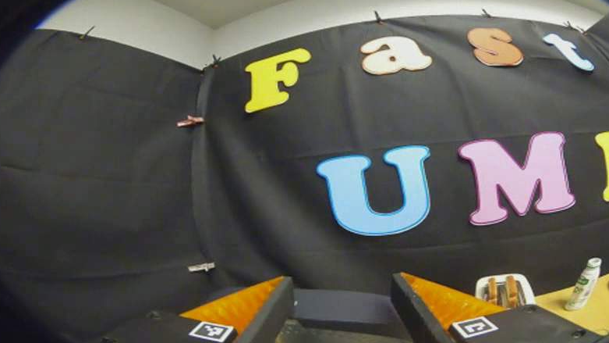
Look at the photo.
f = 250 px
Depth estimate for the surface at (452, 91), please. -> 628 millimetres
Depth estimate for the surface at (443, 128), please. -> 631 millimetres
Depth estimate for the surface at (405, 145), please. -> 673 millimetres
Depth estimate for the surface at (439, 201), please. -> 617 millimetres
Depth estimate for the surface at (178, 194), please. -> 940 millimetres
